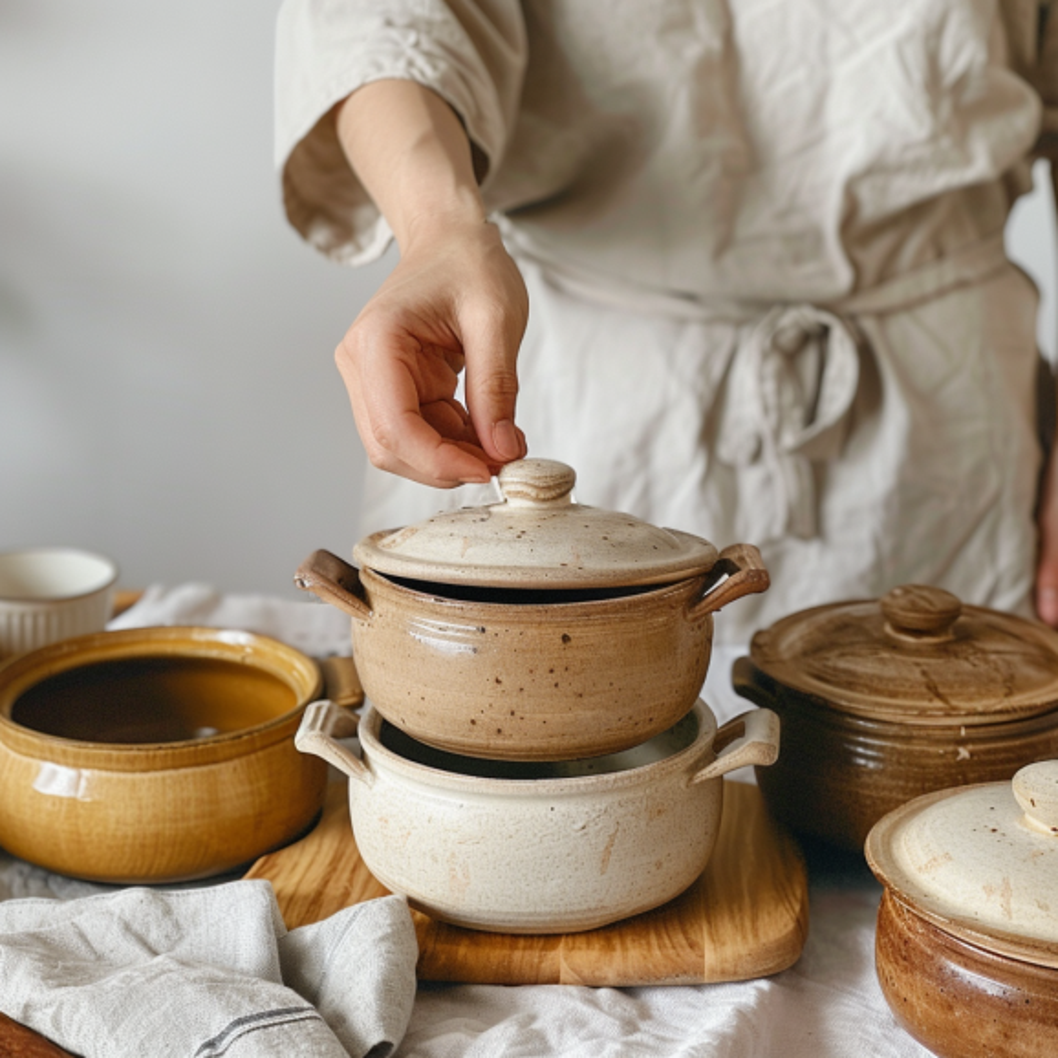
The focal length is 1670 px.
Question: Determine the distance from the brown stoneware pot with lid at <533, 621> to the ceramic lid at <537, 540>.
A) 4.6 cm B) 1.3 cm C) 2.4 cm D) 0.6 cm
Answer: A) 4.6 cm

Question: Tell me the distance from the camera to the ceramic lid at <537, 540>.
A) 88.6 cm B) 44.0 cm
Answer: A) 88.6 cm

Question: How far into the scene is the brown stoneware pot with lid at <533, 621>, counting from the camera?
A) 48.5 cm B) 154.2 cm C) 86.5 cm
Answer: C) 86.5 cm

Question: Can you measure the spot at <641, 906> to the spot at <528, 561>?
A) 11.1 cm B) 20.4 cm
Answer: B) 20.4 cm

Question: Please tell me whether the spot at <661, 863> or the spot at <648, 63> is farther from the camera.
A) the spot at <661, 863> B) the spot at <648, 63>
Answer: B) the spot at <648, 63>

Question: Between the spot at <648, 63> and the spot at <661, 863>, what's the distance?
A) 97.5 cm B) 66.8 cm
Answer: B) 66.8 cm

